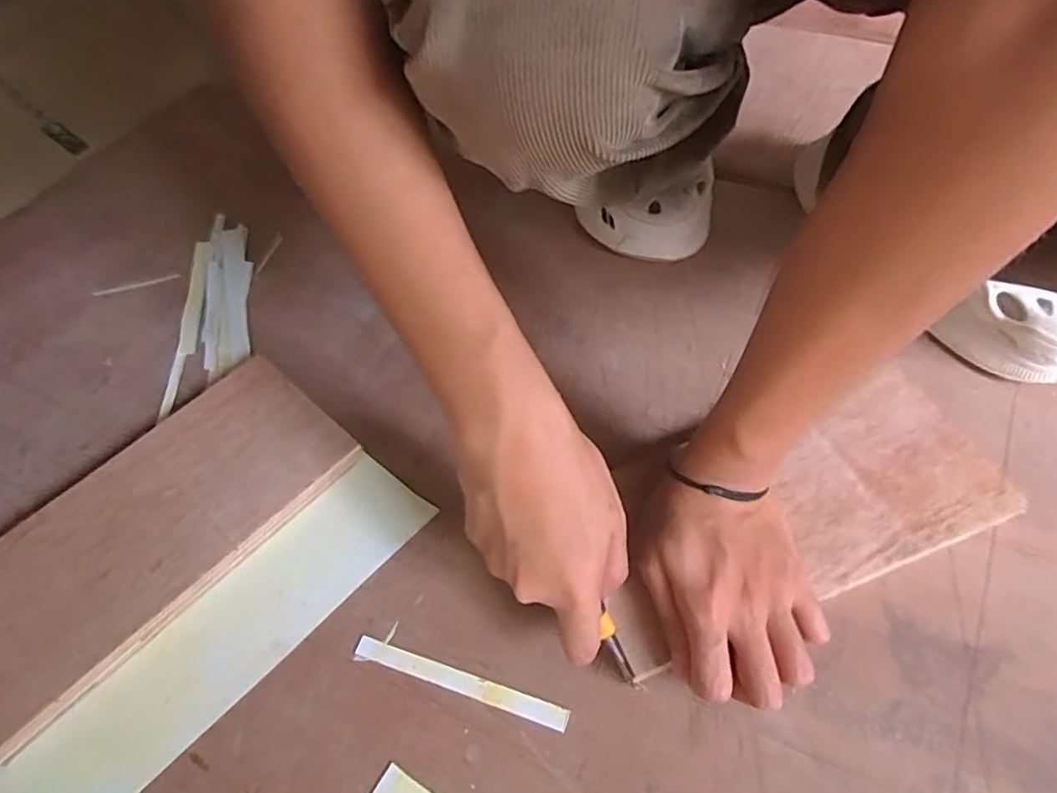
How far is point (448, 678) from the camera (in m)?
0.35
